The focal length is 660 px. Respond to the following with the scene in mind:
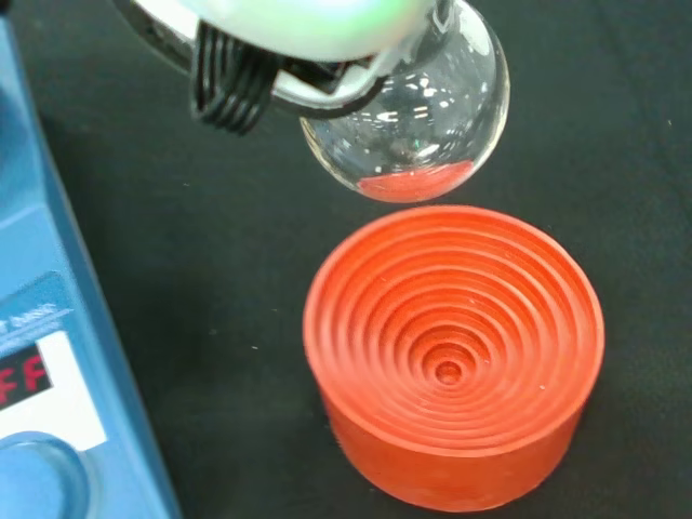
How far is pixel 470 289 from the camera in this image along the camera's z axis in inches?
9.35

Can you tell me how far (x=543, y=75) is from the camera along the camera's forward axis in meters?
0.347

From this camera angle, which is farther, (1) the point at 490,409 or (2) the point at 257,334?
(2) the point at 257,334

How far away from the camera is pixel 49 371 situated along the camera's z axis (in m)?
0.213

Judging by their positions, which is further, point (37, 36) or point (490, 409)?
point (37, 36)

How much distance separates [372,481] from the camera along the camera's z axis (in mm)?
233

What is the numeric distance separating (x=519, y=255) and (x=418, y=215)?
0.038 m

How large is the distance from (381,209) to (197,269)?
0.087m

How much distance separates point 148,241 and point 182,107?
8.6cm

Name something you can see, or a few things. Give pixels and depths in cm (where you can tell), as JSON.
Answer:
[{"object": "bulb", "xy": [416, 130]}, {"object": "stand", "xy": [455, 346], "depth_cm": 23.7}]

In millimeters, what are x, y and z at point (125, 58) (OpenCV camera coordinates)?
(-125, -114, 375)

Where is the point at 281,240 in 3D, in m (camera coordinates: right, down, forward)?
(-0.031, -0.009, 0.298)

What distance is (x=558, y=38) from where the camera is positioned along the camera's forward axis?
1.189 ft

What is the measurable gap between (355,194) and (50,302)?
14.2cm

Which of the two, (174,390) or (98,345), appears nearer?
(98,345)

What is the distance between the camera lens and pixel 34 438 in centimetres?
20.3

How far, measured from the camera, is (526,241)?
0.768ft

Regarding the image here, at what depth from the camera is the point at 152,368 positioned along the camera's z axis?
0.267m
